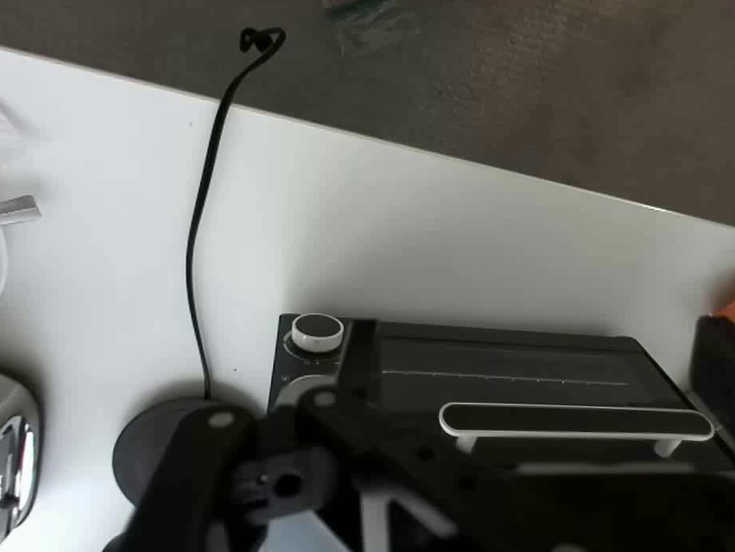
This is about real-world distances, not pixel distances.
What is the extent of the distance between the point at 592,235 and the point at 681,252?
0.101 m

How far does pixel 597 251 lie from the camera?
554 millimetres

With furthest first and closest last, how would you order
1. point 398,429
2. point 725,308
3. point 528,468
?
point 725,308
point 528,468
point 398,429

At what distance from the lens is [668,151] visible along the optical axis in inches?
51.54

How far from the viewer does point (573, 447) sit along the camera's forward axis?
39.7 centimetres

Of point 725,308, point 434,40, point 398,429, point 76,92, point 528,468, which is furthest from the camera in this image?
point 434,40

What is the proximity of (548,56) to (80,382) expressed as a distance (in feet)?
3.567

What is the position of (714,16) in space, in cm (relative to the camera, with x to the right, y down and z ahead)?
(75.9, -56.9, 121.2)

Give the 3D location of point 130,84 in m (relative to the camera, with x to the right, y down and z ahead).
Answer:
(-0.182, -0.148, 0.474)

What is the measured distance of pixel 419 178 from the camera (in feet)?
1.694

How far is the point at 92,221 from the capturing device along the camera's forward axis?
0.506 meters

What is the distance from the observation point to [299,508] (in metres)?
0.119

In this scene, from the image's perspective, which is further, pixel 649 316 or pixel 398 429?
pixel 649 316

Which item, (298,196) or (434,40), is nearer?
(298,196)

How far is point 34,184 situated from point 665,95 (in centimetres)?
125.9

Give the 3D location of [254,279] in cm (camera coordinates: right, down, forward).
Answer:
(-10.0, 0.3, 53.4)

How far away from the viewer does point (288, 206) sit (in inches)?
20.28

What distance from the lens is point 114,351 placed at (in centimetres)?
54.5

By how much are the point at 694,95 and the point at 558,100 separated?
0.327 metres

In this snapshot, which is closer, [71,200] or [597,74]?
[71,200]

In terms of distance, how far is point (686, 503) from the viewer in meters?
0.085

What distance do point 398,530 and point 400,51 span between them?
1214mm

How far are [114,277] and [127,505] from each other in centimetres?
23.9
